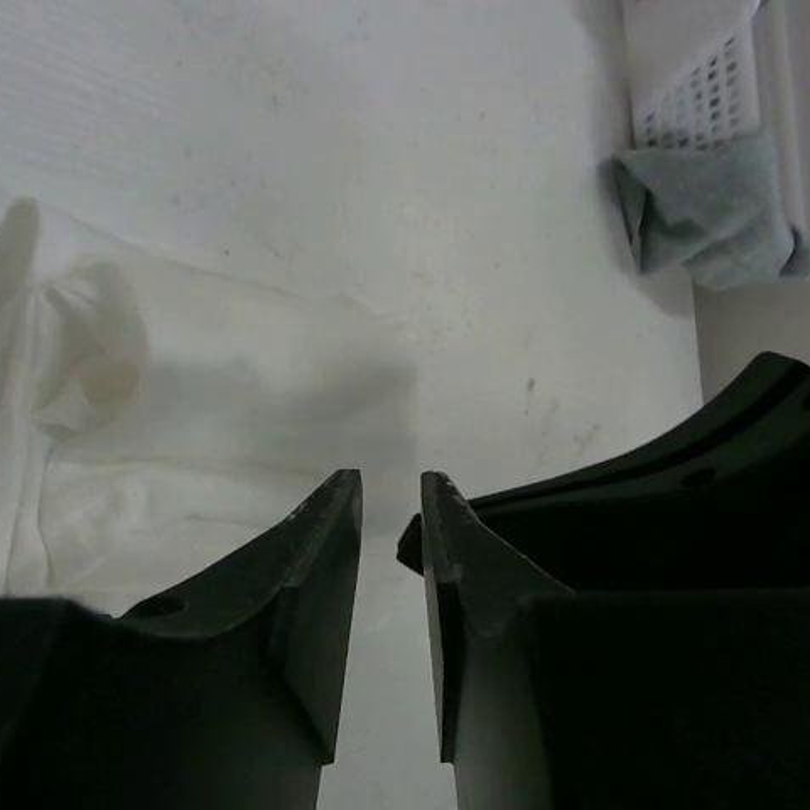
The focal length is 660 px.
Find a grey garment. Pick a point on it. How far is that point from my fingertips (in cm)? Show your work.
Where the fingertips would meet: pixel (386, 487), depth: about 14.9 cm
Grey garment: pixel (702, 211), depth: about 49.2 cm
Forward = object depth - fingertip depth = 49.2 - 14.9 = 34.3 cm
Right of the fingertips: about 22.7 cm
Down from the fingertips: about -16.9 cm
Total distance = sqrt(forward^2 + right^2 + down^2) = sqrt(34.3^2 + 22.7^2 + (-16.9)^2) = 44.5 cm
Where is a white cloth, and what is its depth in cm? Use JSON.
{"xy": [129, 412], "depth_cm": 20.2}
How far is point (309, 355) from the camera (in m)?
0.261
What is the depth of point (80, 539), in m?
0.188
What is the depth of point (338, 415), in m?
0.272
